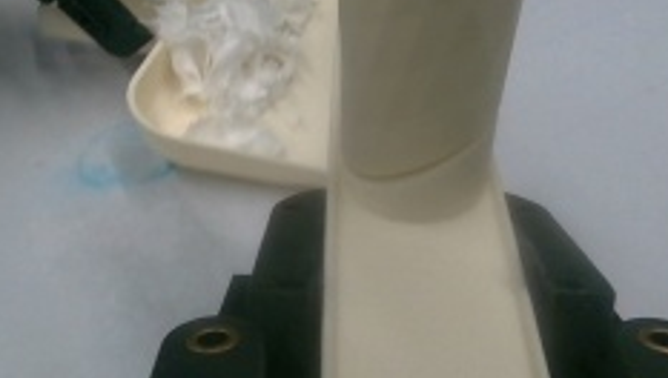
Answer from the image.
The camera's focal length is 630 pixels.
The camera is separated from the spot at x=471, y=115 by 9 centimetres.
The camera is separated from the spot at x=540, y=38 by 34 centimetres.
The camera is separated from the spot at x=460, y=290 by 8 centimetres.
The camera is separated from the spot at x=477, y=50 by 8 centimetres.
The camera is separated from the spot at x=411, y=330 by 8 centimetres.
